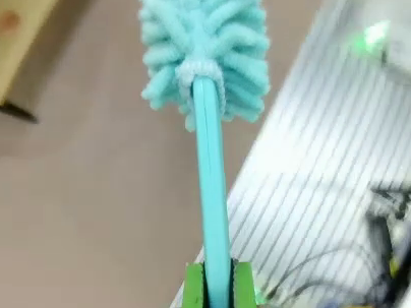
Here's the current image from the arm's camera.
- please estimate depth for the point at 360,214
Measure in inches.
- About 33.2 inches from the camera.
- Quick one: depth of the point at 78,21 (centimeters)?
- The camera is 68.3 centimeters from the point at 78,21.
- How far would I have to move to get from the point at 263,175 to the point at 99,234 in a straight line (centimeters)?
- 38.8 centimeters or so.
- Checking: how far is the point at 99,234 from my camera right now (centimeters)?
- Looks like 66.6 centimeters.
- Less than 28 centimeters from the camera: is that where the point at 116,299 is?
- no
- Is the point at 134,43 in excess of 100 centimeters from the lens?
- no
